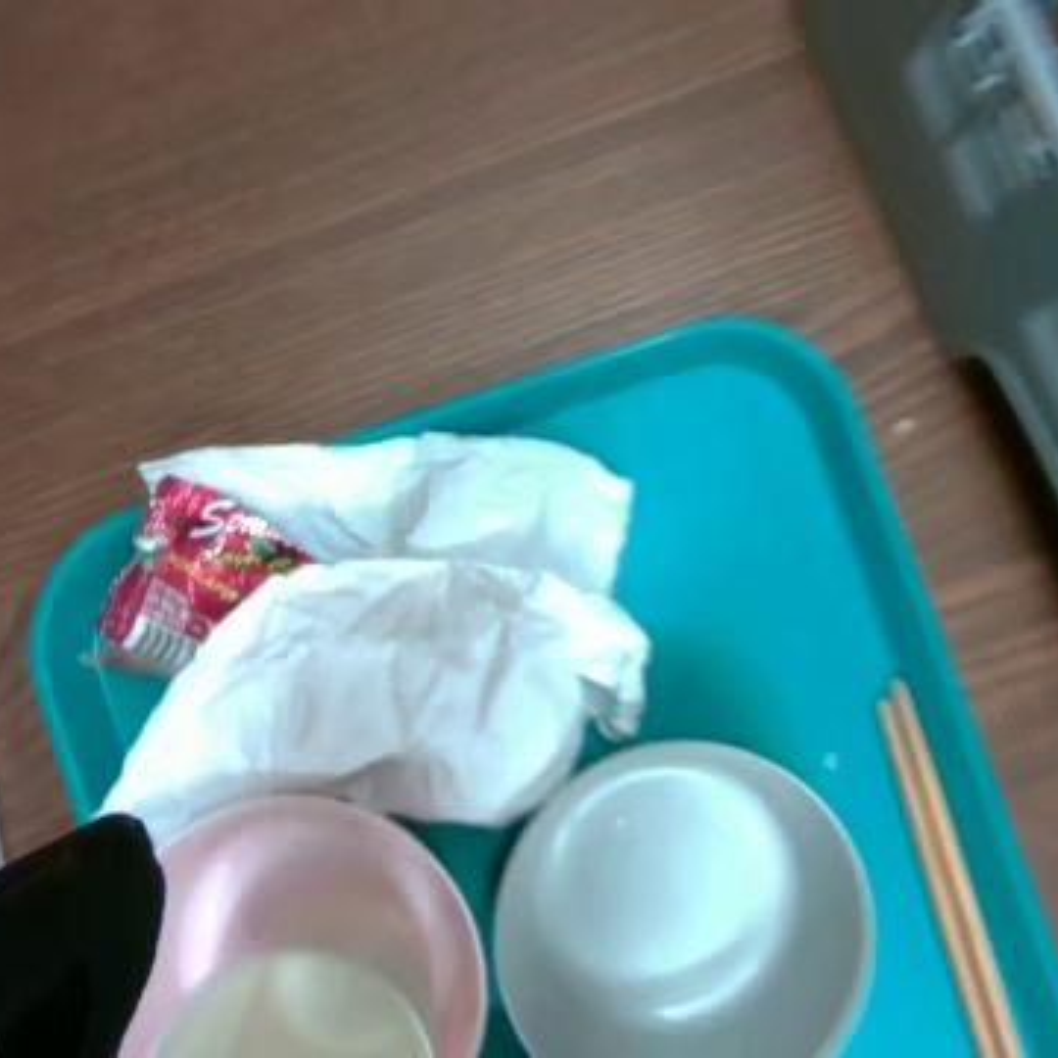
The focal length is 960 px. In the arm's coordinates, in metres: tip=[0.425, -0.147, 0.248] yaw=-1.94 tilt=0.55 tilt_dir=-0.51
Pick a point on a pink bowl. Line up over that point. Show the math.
Pink bowl: pixel (301, 871)
Going straight down, the gripper lands at: (558, 695)
Error right in the picture ≈ -0.078 m
Error up in the picture ≈ -0.055 m
Picture right, in the arm's axes = (cos(yaw), sin(yaw)) = (cos(-1.94), sin(-1.94)) = (-0.361, -0.933)
Picture up, in the arm's axes = (-sin(yaw), cos(yaw)) = (0.933, -0.361)
Move = error right × picture right + error up × picture up = -0.078 × (-0.361, -0.933) + (-0.055) × (0.933, -0.361) = (-0.023, 0.093) m
Goal = tip + move = (0.425, -0.147) + (-0.023, 0.093) = (0.402, -0.054) m
Distance to move = √((-0.023)² + 0.093²) = 0.096 m
Lined up before the move (within 0.02 m)? 0.096 ≥ 0.02, so no
